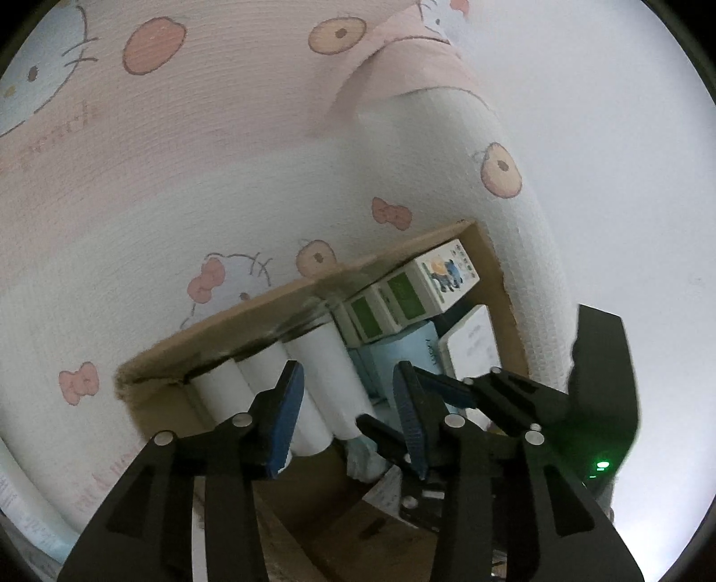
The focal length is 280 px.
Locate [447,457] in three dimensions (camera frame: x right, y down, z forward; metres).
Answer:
(0.027, 0.047, 0.069)

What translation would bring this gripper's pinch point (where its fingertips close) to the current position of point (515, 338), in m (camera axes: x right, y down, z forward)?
(0.173, 0.007, 0.130)

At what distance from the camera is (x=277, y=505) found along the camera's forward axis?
23.0 centimetres

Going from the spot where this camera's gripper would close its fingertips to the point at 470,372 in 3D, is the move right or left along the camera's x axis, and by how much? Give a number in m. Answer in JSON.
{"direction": "right", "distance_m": 0.106}

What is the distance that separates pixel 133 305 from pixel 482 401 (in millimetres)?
312

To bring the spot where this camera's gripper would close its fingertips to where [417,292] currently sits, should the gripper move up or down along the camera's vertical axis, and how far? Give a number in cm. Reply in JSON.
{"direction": "up", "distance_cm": 4.0}

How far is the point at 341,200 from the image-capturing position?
1.128ft

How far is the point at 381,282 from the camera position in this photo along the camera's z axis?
0.219 meters

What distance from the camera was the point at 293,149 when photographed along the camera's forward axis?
32.1cm

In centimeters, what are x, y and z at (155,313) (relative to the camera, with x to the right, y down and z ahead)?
(-19.5, 1.4, 21.8)

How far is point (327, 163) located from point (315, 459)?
0.368 metres

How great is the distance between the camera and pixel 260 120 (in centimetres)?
26.6

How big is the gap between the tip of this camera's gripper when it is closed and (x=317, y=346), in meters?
0.084

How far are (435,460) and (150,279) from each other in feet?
0.925

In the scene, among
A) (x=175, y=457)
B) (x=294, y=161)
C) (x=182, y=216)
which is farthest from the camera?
(x=294, y=161)

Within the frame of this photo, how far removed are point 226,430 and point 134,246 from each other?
250mm

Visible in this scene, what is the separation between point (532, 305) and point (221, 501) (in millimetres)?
307

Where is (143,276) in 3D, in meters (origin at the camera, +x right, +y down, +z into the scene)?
(-0.212, -0.023, 0.215)

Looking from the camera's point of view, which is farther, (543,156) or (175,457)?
(543,156)

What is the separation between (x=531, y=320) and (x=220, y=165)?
1.311 ft

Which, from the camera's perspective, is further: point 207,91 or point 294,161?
point 294,161

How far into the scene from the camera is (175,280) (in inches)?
9.22

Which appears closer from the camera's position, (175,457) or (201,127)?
(175,457)

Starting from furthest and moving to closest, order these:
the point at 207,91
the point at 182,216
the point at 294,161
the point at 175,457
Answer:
1. the point at 294,161
2. the point at 182,216
3. the point at 207,91
4. the point at 175,457

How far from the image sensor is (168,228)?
0.236 m

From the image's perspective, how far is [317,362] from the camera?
0.683 ft

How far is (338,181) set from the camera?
0.344 metres
